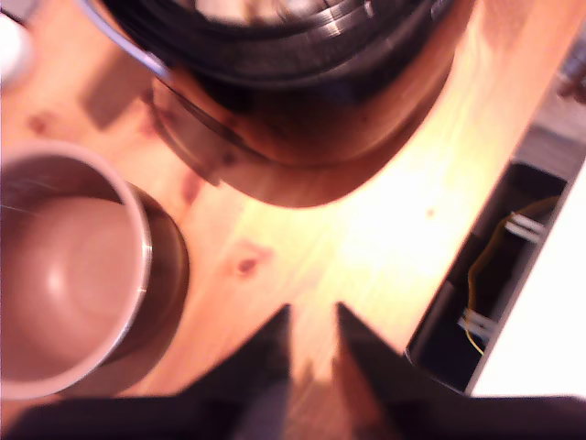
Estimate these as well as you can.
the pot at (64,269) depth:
14.6 inches
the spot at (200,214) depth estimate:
15.2 inches
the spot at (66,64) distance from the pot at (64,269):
8.8 inches
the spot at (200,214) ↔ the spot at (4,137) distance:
9.4 inches
